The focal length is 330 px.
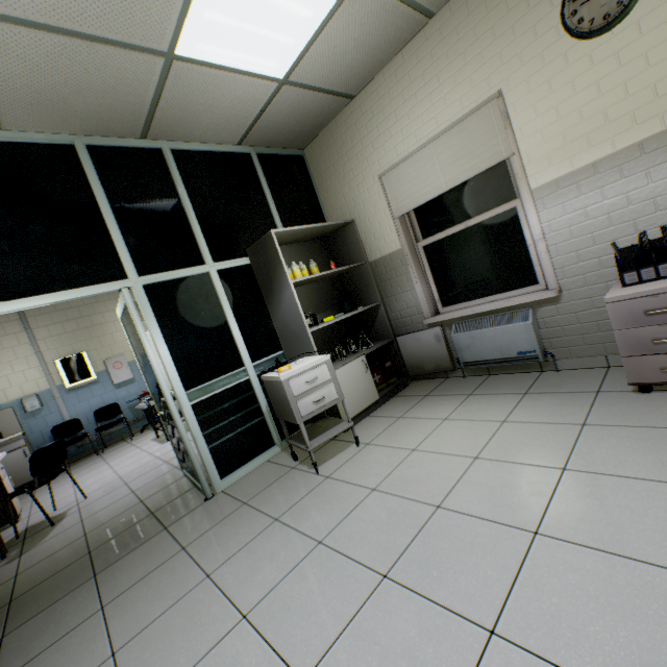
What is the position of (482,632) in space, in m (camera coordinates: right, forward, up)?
(0.53, 1.18, -1.06)

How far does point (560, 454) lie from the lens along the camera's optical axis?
194cm

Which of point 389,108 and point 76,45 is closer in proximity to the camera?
point 76,45

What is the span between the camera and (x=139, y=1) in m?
1.94

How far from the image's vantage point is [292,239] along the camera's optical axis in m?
3.75

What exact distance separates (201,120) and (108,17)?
46.1 inches

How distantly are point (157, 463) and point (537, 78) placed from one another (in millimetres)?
5889

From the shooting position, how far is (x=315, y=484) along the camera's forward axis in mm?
2590

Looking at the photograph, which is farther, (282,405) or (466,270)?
(466,270)

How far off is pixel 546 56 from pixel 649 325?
2.07 meters

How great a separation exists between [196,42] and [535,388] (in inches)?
146

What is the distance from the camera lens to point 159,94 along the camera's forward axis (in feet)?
8.75

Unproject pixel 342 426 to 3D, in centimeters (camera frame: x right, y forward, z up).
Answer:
(8, 292, -82)

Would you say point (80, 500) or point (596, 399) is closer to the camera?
point (596, 399)

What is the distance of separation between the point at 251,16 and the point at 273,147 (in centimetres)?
179

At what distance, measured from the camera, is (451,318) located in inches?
144

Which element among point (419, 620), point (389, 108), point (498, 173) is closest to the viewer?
point (419, 620)

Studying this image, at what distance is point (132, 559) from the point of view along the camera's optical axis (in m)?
2.46

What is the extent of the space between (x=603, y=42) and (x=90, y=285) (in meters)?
4.13

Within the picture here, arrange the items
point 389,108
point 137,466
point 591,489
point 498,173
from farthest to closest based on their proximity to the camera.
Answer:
point 137,466 → point 389,108 → point 498,173 → point 591,489

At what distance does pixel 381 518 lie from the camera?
1.94 metres

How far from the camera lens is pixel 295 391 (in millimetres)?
2699

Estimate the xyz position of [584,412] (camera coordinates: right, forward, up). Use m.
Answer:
(1.71, 2.27, -0.54)
